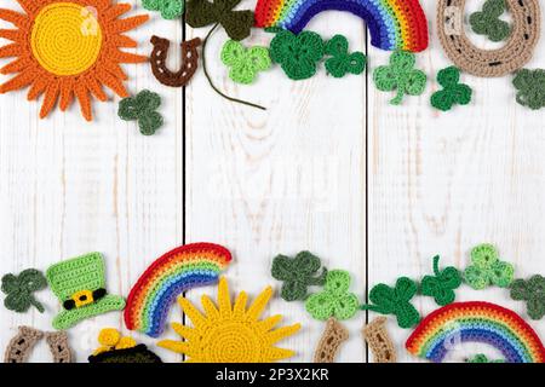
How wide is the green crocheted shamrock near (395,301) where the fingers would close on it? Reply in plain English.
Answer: A gripper closing on the green crocheted shamrock near (395,301) needs an opening of about 5.9 centimetres.
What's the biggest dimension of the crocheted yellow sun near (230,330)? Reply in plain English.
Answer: At its longest, the crocheted yellow sun near (230,330) measures roughly 14.8 centimetres.
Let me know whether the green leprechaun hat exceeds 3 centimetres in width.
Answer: yes
